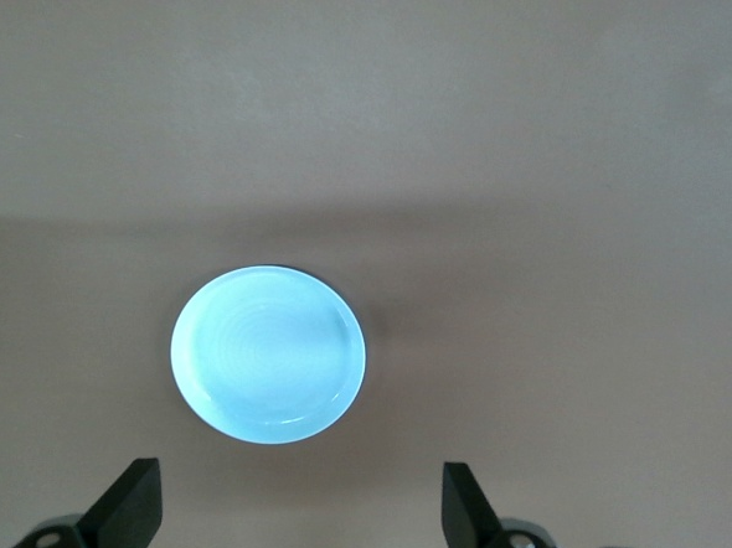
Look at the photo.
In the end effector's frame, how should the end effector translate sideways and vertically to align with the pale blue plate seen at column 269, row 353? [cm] Left 5.4 cm and down 3.1 cm.
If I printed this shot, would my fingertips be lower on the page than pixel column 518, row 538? No.
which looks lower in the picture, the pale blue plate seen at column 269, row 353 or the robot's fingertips The robot's fingertips.
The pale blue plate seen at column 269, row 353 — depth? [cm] 47.7 cm.
